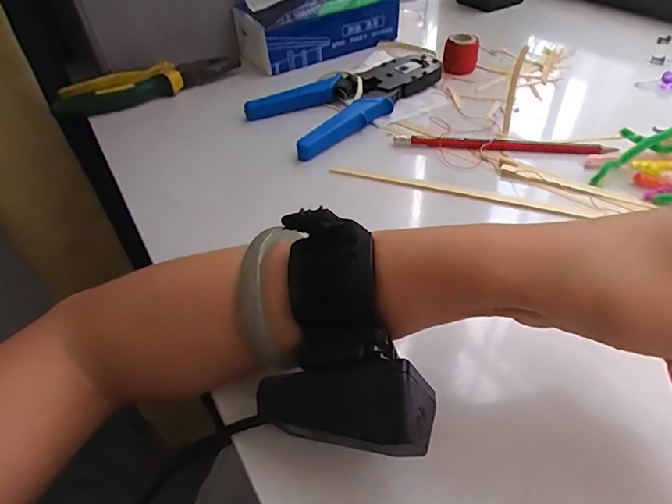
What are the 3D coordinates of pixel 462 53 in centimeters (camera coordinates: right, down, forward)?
(13.1, -20.6, 48.2)

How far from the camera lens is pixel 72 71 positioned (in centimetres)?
59.8

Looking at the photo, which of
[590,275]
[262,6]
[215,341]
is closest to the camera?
[590,275]

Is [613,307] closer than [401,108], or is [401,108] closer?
[613,307]

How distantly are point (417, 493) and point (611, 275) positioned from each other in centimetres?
11.7

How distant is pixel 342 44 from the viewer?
1.763ft

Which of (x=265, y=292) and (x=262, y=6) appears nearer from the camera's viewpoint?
(x=265, y=292)

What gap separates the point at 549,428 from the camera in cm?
20.7

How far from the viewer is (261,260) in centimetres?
19.8

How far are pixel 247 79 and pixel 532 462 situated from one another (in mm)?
447

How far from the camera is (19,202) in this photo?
0.741 metres

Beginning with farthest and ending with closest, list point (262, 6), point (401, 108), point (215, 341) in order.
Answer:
point (262, 6)
point (401, 108)
point (215, 341)

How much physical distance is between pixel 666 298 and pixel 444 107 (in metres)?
0.328

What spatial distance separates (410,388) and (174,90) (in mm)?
435

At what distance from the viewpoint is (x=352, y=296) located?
18.5 centimetres

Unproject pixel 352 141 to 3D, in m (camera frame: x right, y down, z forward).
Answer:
(0.014, -0.096, 0.403)

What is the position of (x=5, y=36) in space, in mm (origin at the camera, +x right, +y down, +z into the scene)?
(-286, -187, 402)

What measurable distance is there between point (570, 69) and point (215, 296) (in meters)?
0.463

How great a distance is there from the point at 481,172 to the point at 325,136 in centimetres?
13.2

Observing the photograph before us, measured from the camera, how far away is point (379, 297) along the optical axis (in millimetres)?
180

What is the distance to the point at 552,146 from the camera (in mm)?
376

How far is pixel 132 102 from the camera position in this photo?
1.577 ft

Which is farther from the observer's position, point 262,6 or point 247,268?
point 262,6
